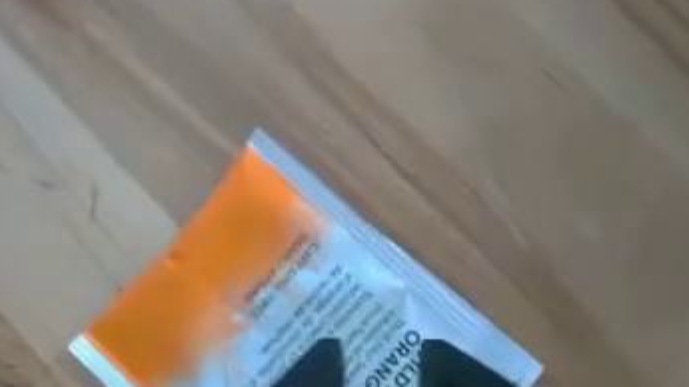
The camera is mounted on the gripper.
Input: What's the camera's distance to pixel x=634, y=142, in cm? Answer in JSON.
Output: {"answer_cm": 14.7}
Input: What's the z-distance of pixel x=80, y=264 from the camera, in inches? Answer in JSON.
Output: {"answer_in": 5.9}
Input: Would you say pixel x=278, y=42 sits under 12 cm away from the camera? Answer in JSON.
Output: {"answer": false}
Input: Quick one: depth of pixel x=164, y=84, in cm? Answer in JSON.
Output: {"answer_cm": 15.5}
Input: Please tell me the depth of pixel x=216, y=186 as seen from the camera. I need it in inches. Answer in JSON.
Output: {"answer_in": 5.9}
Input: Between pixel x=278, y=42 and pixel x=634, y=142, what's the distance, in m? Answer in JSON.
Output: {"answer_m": 0.084}
